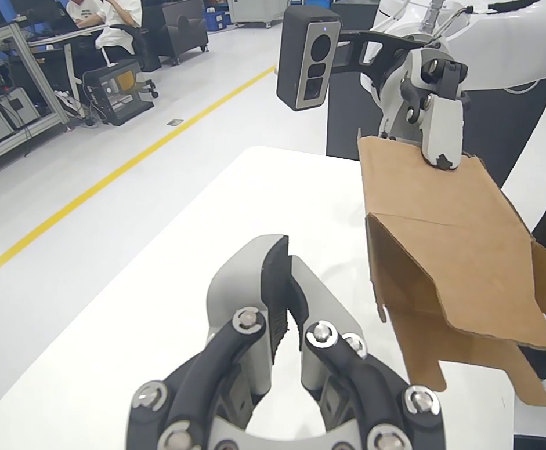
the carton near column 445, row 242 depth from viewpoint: 12 cm.
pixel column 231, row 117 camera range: 258 cm.
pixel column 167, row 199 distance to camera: 177 cm.
